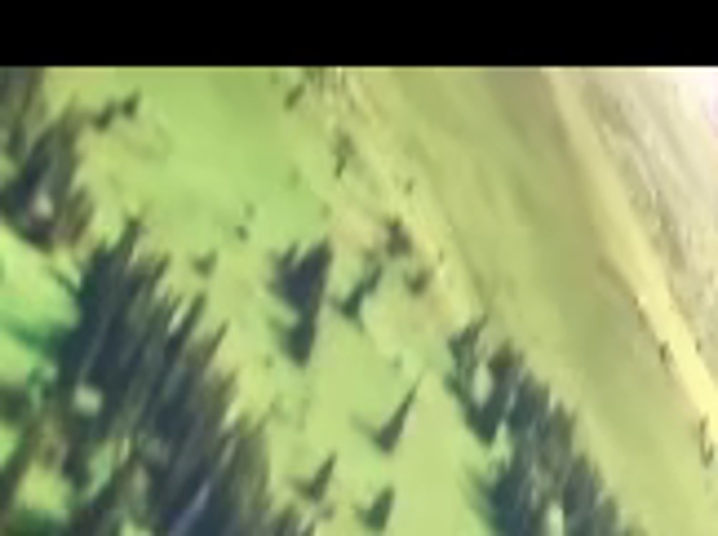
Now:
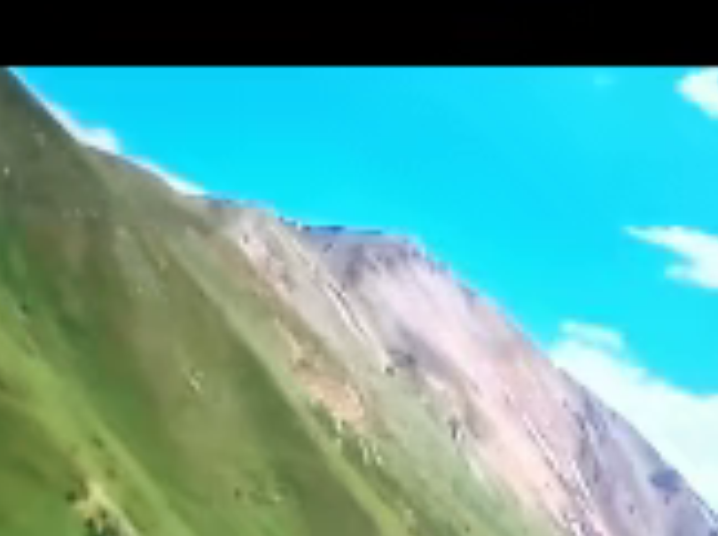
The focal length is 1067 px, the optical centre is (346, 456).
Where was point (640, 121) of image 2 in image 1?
out of view
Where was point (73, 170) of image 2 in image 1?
out of view
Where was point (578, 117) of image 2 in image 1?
out of view
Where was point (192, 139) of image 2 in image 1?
out of view
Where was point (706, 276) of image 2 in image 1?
out of view
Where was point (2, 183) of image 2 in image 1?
out of view
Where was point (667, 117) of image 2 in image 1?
out of view
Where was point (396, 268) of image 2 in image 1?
out of view
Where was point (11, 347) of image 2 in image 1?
out of view
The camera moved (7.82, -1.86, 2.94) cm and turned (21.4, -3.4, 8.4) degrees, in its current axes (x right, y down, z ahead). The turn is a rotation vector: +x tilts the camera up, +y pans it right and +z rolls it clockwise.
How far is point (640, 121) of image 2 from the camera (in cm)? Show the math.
Match in image 1: out of view, so can't triangulate
Estimated depth ≈ 54.2 cm
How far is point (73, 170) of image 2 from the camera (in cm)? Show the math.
Match in image 1: out of view, so can't triangulate
Estimated depth ≈ 43.8 cm
